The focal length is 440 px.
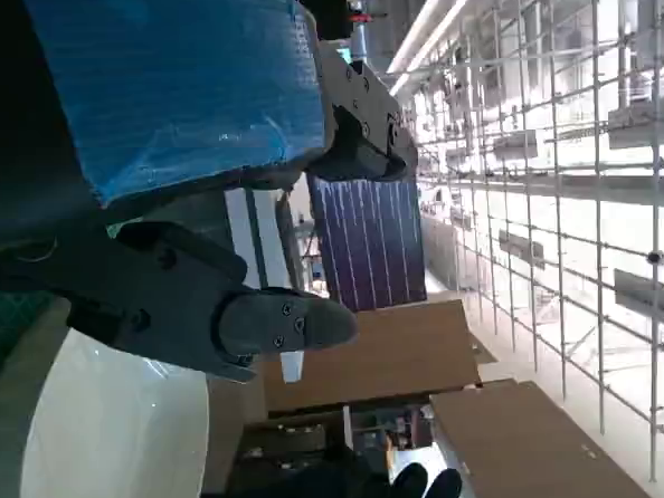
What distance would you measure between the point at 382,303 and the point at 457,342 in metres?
1.960

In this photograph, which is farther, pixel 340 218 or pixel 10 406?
pixel 340 218

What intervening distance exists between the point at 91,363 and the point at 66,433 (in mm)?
58

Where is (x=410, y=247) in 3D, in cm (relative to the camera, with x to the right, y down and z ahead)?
(25.6, -0.5, 142.6)

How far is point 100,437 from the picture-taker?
35.9cm

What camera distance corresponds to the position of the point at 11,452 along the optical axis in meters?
0.193

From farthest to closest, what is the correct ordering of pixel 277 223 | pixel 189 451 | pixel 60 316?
pixel 277 223, pixel 189 451, pixel 60 316

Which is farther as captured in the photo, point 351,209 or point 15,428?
point 351,209

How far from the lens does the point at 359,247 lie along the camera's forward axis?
1452mm

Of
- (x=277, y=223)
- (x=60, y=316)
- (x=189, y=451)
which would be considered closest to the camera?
(x=60, y=316)

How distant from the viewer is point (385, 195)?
4.628ft

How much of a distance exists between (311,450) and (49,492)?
2700 millimetres

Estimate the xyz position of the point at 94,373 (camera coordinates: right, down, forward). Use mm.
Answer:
(-198, 104, 363)

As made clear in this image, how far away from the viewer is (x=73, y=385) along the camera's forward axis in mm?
335

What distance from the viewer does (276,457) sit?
2696 millimetres

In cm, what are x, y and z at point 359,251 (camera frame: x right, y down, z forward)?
(9.1, 1.0, 145.3)

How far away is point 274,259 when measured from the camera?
1.396m

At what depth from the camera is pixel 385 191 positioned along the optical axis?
4.622 ft

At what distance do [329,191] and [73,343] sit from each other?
114.9cm

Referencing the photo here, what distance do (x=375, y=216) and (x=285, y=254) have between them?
0.319 metres

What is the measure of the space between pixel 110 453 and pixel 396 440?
9.714 feet

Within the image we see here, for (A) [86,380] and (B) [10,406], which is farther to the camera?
(A) [86,380]

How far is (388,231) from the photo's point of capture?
142.8 centimetres
